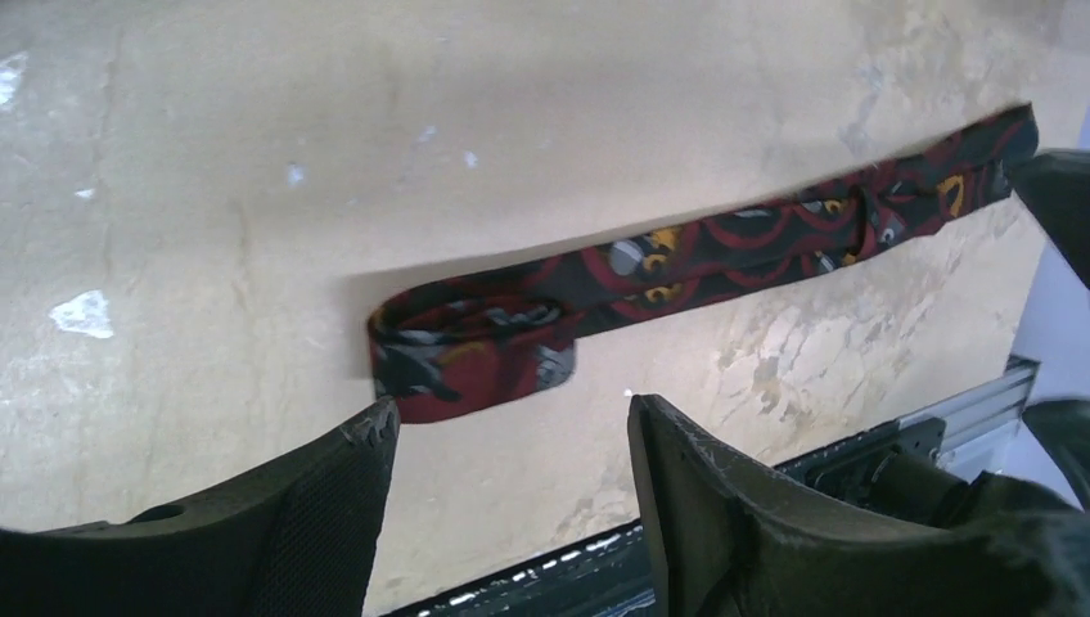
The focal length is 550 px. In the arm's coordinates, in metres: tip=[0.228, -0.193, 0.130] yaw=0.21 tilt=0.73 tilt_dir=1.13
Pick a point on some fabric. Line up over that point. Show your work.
Fabric: pixel (474, 334)
Where the gripper would land: (439, 334)
Offset right in the picture ≈ 0.014 m
Offset up in the picture ≈ -0.002 m
Picture right, in the arm's axes = (cos(yaw), sin(yaw)) = (cos(0.21), sin(0.21)) = (0.978, 0.208)
Picture up, in the arm's axes = (-sin(yaw), cos(yaw)) = (-0.208, 0.978)
Move = offset right × picture right + offset up × picture up = 0.014 × (0.978, 0.208) + (-0.002) × (-0.208, 0.978) = (0.014, 0.001) m
Target = tip + move = (0.228, -0.193) + (0.014, 0.001) = (0.242, -0.192) m
Length of the move = √(0.014² + 0.001²) = 0.014 m
Lined up already (within 0.02 m)? 0.014 < 0.02, so yes
